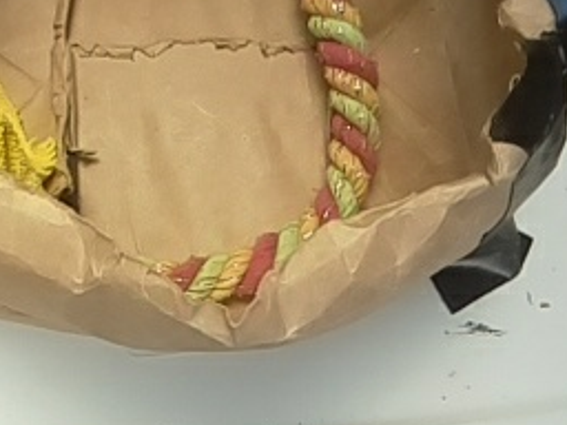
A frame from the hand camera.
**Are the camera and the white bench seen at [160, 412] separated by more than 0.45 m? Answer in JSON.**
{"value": false}

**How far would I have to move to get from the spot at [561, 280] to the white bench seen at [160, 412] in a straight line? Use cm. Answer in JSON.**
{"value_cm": 16.9}

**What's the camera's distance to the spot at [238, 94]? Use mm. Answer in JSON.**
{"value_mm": 304}

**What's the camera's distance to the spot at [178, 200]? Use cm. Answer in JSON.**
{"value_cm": 28.9}

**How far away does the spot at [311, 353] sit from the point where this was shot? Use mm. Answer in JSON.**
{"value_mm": 289}

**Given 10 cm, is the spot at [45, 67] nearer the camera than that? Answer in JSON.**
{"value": false}

